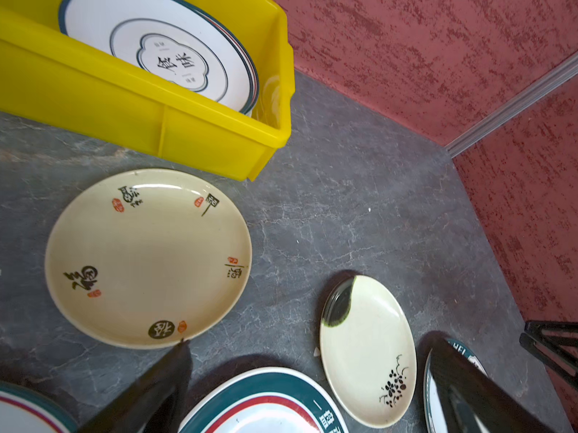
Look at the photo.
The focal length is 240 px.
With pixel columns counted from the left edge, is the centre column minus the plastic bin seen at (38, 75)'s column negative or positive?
Positive.

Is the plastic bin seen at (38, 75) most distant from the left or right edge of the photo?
Right.

